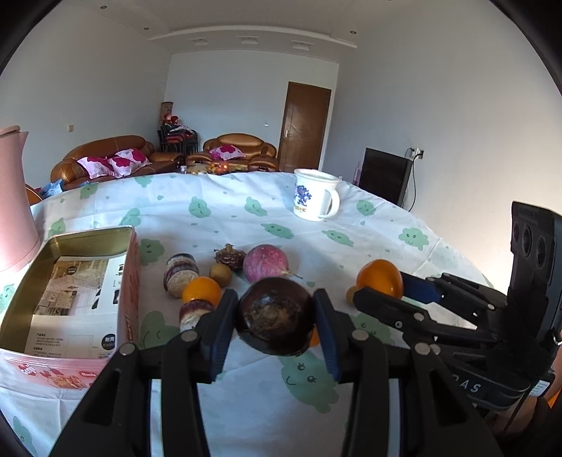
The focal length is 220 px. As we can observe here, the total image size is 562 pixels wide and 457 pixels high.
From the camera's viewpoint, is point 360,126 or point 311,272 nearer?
point 311,272

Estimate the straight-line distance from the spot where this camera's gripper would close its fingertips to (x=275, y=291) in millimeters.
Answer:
26

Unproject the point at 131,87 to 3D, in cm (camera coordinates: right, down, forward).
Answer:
(-240.2, -257.1, 229.2)

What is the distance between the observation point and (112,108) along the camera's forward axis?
2081 mm

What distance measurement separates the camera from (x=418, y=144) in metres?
1.302

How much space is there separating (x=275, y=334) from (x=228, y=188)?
41.5cm

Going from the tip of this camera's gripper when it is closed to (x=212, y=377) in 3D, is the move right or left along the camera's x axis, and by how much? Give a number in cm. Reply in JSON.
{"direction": "left", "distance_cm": 2.3}

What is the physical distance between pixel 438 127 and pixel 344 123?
2.309 meters

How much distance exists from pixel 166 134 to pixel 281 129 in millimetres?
2272

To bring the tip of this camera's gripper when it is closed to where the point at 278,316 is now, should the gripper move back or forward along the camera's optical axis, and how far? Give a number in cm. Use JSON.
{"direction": "back", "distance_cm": 3.0}

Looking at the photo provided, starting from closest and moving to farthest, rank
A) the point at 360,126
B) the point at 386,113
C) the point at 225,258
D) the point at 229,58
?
the point at 225,258
the point at 386,113
the point at 360,126
the point at 229,58

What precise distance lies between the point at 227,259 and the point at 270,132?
4263 millimetres

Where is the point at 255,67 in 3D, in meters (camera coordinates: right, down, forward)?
(-0.395, -3.451, 3.252)

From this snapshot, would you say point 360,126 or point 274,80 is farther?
point 274,80

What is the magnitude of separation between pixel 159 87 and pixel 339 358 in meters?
4.976

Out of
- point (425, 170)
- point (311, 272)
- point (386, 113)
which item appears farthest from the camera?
point (386, 113)

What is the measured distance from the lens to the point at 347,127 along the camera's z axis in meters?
2.990

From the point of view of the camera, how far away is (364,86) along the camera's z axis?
2.192m

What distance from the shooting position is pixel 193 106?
354.3cm

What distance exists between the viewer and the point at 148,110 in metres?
2.994

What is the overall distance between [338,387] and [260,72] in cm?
470.5

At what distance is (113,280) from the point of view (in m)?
0.206

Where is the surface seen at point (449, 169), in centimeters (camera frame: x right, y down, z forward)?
(115.2, -46.7, 101.4)

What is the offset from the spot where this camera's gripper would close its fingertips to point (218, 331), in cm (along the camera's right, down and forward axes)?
(-2.3, 0.3, -4.9)

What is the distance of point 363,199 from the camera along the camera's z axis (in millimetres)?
515

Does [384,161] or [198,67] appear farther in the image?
[198,67]

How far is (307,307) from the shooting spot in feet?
0.350
